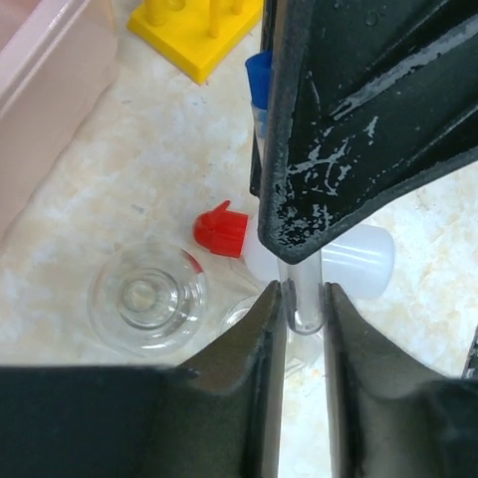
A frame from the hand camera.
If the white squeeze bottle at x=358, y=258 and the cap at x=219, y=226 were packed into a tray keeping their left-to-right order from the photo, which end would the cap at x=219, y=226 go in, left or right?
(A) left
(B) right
A
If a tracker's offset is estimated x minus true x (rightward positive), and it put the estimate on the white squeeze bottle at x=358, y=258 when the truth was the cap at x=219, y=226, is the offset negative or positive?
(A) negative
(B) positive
B
